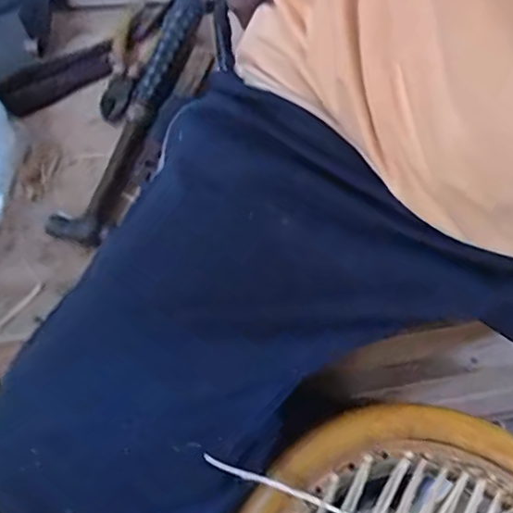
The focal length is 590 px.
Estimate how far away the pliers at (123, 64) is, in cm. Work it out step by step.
Edge pixels: (155, 2), (105, 122)
True size parallel to the image plane ≈ 12.2 cm
Size in the image = √((155 − 105)² + (122 − 2)²) = 130 px
Depth = focal length × true size / size in the image = 590 × 12.2 / 130 = 55.4 cm
